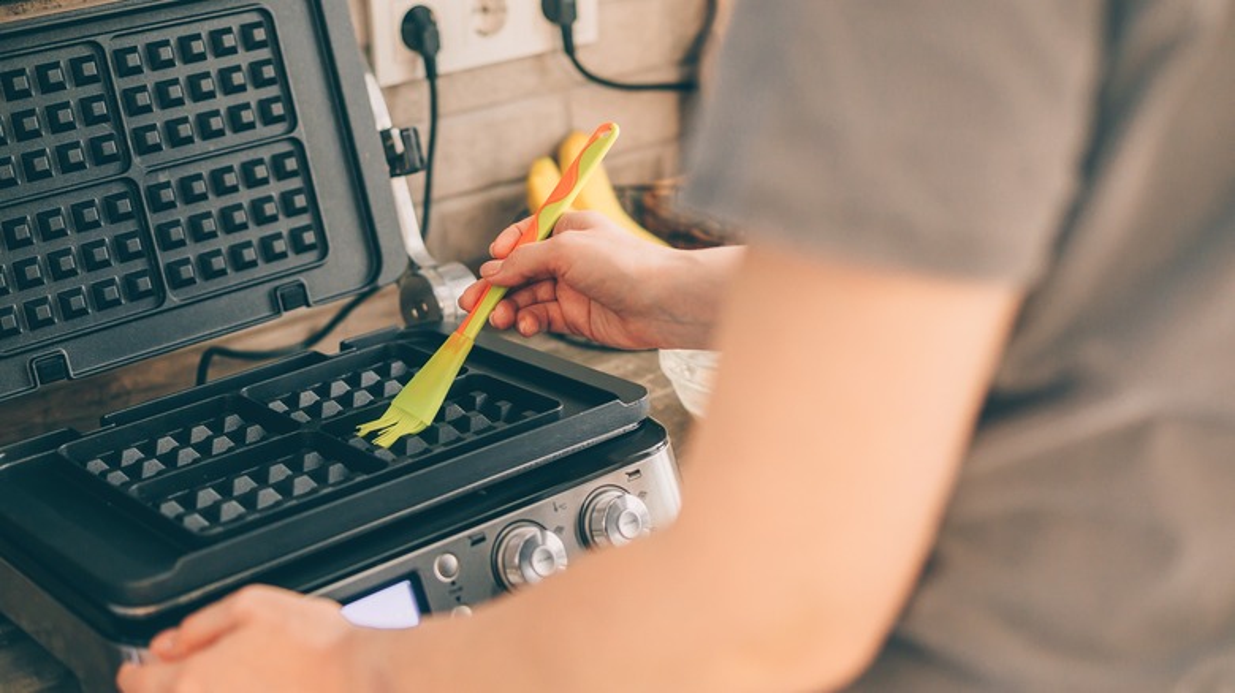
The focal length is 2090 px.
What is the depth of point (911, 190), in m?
0.68
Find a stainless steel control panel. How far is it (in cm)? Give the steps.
Pixel: (515, 545)
Edge pixels: (347, 611), (676, 484)
Span in the image = sqrt((676 - 347)^2 + (611 - 484)^2) = 353 px
Actual span ≈ 16.0 cm
Depth = focal length * actual span / span in the image = 2090 * 16.0 / 353 = 94.7 cm
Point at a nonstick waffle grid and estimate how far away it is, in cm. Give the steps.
Pixel: (290, 442)
Edge pixels: (76, 465), (561, 404)
Span in the image = sqrt((561 - 76)^2 + (465 - 404)^2) = 489 px
Actual span ≈ 23.7 cm
Depth = focal length * actual span / span in the image = 2090 * 23.7 / 489 = 101.3 cm
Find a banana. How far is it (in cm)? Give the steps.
Pixel: (600, 190)
Edge pixels: (562, 141), (661, 244)
Span in the image = sqrt((661 - 562)^2 + (244 - 141)^2) = 143 px
Actual span ≈ 9.4 cm
Depth = focal length * actual span / span in the image = 2090 * 9.4 / 143 = 137.4 cm
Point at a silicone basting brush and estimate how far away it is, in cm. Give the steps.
Pixel: (464, 336)
Edge pixels: (385, 446), (613, 124)
Span in the image = sqrt((613 - 385)^2 + (446 - 124)^2) = 395 px
Actual span ≈ 20.0 cm
Depth = focal length * actual span / span in the image = 2090 * 20.0 / 395 = 105.8 cm
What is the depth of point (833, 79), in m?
0.68
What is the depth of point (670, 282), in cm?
106.2
